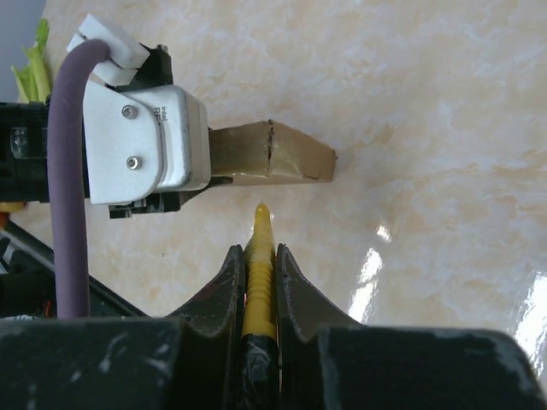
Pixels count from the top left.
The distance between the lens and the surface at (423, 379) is 3 cm.
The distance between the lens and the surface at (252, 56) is 38 cm.
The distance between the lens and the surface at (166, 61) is 13 cm.
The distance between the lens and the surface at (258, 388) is 8 cm.
